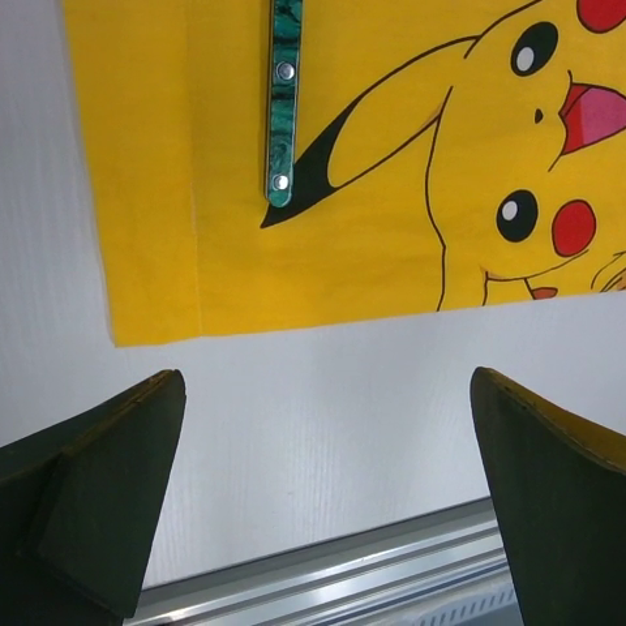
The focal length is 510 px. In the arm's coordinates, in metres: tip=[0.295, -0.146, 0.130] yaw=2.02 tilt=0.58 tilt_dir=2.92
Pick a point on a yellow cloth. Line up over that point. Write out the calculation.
Yellow cloth: at (145, 194)
Where the gripper would land: (238, 264)
Gap right in the image ≈ -0.038 m
Gap up in the image ≈ 0.036 m
Image right, in the arm's axes = (cos(yaw), sin(yaw)) = (cos(2.02), sin(2.02)) = (-0.434, 0.901)
Image up, in the arm's axes = (-sin(yaw), cos(yaw)) = (-0.901, -0.434)
Move = gap right · image right + gap up · image up = -0.038 · (-0.434, 0.901) + 0.036 · (-0.901, -0.434) = (-0.016, -0.050) m
Target = tip + move = (0.295, -0.146) + (-0.016, -0.050) = (0.279, -0.196) m
Length of the move = √((-0.016)² + (-0.050)²) = 0.052 m
Lined up already (within 0.02 m)? 0.052 ≥ 0.02, so no
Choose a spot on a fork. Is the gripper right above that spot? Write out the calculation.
Fork: at (281, 104)
Where the gripper would land: (238, 264)
Gap right in the image ≈ 0.022 m
Gap up in the image ≈ 0.071 m
Image right, in the arm's axes = (cos(yaw), sin(yaw)) = (cos(2.02), sin(2.02)) = (-0.434, 0.901)
Image up, in the arm's axes = (-sin(yaw), cos(yaw)) = (-0.901, -0.434)
Move = gap right · image right + gap up · image up = 0.022 · (-0.434, 0.901) + 0.071 · (-0.901, -0.434) = (-0.074, -0.011) m
Target = tip + move = (0.295, -0.146) + (-0.074, -0.011) = (0.221, -0.157) m
Length of the move = √((-0.074)² + (-0.011)²) = 0.075 m
Lined up (within 0.02 m)? 0.075 ≥ 0.02, so no
